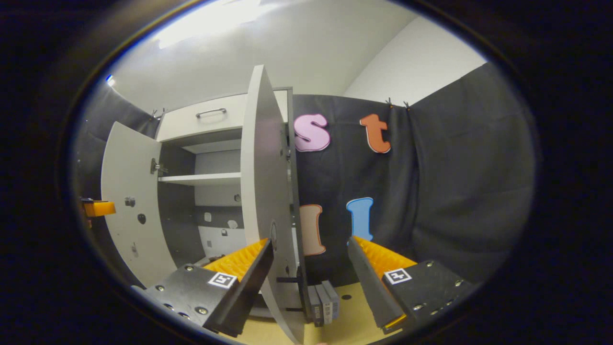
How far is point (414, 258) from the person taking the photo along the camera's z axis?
22.17 inches

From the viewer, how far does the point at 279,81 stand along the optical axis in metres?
1.516

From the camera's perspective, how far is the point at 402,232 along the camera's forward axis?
2.120 feet

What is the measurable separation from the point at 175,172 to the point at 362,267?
678 mm

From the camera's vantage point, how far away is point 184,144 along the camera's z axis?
42.5 cm

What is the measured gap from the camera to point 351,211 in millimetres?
700

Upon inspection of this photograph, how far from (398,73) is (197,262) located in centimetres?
194.6

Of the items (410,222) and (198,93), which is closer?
(410,222)

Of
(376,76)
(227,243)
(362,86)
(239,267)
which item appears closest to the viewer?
(239,267)

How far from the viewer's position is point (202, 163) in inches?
24.13

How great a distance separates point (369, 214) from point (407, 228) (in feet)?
0.814

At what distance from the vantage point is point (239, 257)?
0.329 feet

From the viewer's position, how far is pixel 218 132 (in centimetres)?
38.4

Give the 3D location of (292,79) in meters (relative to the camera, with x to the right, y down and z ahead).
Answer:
(-0.172, -1.318, 1.512)

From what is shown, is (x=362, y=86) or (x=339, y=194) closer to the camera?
(x=339, y=194)

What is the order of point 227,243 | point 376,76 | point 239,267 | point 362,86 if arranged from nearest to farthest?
point 239,267 → point 227,243 → point 376,76 → point 362,86

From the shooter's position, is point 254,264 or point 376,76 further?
point 376,76

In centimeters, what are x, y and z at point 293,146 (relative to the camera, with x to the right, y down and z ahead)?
(-3.5, -8.7, 39.5)

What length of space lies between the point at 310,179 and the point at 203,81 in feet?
6.176

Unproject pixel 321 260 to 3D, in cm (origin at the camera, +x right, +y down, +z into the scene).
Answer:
(7.3, 50.1, 68.4)

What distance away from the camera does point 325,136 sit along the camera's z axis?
73.1cm

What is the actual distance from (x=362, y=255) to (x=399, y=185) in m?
0.707

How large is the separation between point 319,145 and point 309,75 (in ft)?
4.564
